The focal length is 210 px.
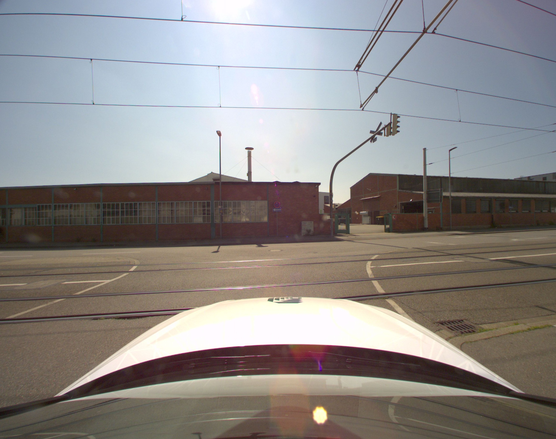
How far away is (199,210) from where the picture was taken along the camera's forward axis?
63.2ft

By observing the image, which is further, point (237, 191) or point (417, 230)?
point (417, 230)

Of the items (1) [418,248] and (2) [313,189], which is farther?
(2) [313,189]

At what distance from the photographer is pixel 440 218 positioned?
2398cm

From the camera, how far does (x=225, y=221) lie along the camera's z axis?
19.1m

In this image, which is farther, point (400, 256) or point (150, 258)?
point (150, 258)

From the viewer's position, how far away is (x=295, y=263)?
7190 millimetres

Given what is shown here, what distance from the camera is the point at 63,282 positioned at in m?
5.54

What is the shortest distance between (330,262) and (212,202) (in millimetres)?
14622

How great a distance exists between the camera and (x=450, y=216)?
957 inches

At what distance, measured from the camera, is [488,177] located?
133 feet

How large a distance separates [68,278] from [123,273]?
4.29 ft

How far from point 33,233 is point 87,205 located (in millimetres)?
5616

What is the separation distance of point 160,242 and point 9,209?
15.7m

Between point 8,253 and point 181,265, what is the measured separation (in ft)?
53.3

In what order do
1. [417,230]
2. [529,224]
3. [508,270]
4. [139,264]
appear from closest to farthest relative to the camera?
[508,270]
[139,264]
[417,230]
[529,224]

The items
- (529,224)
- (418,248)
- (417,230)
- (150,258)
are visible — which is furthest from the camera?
(529,224)

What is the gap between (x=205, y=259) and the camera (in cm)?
860

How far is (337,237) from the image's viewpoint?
18.1 m

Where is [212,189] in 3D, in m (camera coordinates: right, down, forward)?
(-6.32, -2.57, 19.00)

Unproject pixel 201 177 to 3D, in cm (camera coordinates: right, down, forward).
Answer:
(-1393, -687, 3585)

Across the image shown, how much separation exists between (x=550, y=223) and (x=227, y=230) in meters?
43.0

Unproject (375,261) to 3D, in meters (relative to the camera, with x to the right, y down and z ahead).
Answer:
(3.28, 1.48, 7.26)
